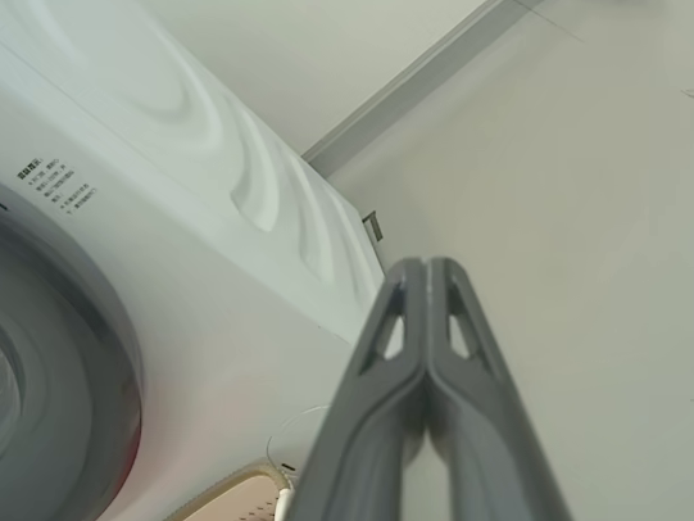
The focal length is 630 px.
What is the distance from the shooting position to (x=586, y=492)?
52.1cm

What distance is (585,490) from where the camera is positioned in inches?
20.63

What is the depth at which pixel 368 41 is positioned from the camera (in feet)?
3.30

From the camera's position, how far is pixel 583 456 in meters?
0.54

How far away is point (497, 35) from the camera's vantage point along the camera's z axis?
1.04 metres
